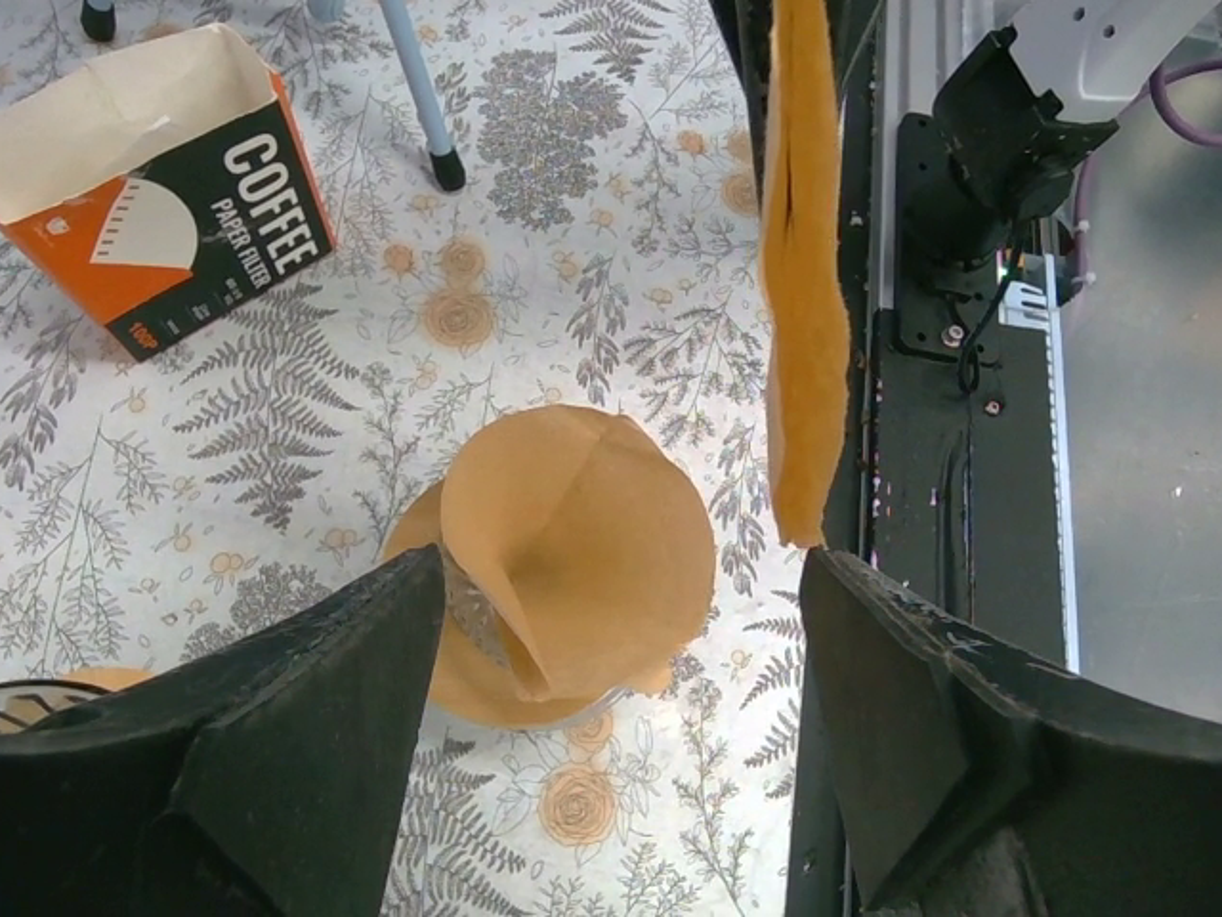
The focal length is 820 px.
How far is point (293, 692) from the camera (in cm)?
8.4
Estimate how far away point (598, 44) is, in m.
0.599
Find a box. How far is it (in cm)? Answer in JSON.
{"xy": [136, 172], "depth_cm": 37.3}
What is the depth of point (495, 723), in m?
0.339
